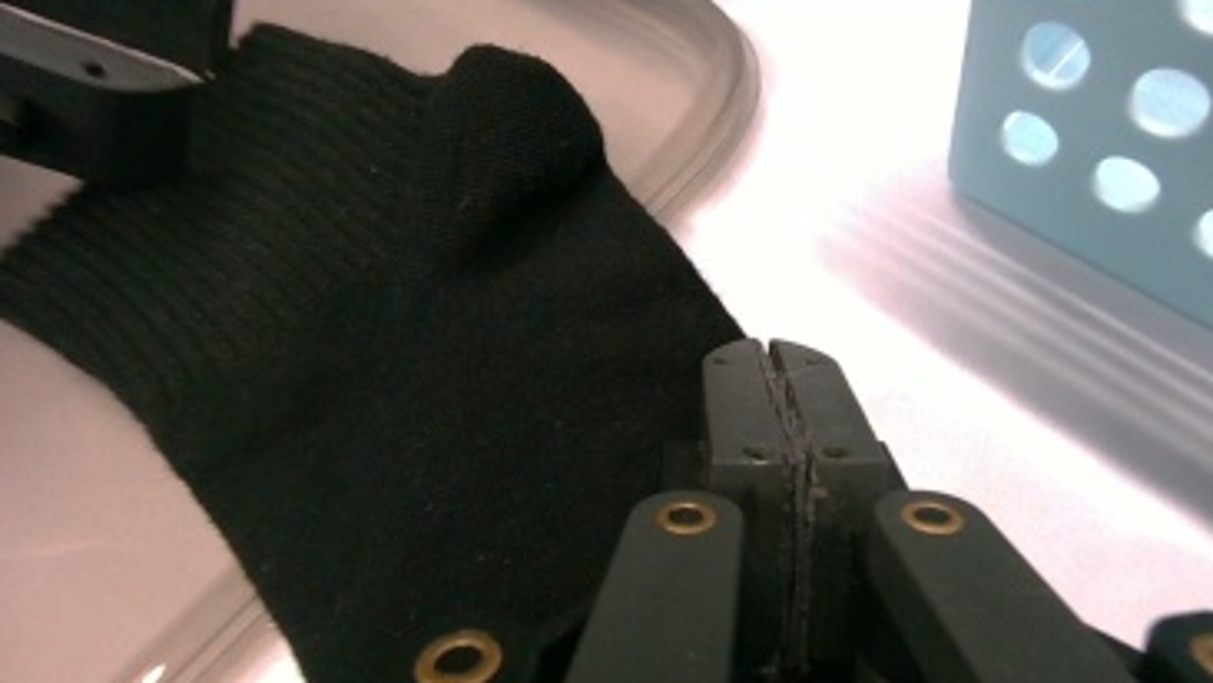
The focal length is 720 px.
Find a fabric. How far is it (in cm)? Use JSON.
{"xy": [392, 316], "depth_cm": 11.4}
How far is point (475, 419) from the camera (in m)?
0.10
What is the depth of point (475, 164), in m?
0.12
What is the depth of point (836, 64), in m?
0.15
